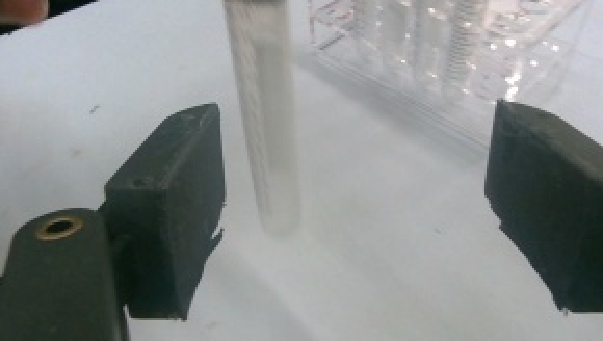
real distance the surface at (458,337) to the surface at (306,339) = 6.3 cm.
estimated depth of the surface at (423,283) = 20.5 cm.
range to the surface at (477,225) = 22.2 cm.
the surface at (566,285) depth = 7.9 cm.
